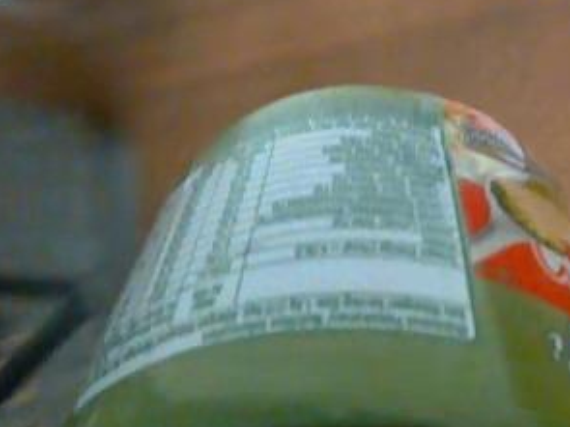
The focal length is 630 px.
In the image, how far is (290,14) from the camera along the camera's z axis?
1.422 feet

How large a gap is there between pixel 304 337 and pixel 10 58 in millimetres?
836

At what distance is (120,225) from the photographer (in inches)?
22.80

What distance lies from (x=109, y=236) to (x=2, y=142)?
11.5cm

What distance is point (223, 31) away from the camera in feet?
1.630

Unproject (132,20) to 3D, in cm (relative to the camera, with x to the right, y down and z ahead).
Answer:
(-13.9, -17.8, 61.1)

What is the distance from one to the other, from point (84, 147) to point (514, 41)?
0.380m

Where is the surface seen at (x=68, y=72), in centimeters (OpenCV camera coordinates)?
(-24.0, -15.6, 74.0)

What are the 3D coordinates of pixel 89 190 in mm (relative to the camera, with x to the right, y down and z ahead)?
(-166, -19, 559)

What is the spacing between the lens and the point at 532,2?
0.295 metres

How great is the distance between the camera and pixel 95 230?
0.563m

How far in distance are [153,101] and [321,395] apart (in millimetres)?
561

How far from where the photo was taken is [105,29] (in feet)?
2.154

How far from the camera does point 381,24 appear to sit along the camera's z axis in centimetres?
37.1

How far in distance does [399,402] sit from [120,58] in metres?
0.627

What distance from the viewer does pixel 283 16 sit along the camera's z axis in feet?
1.447

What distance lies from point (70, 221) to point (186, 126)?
0.125 meters

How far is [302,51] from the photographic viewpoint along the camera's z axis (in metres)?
0.427
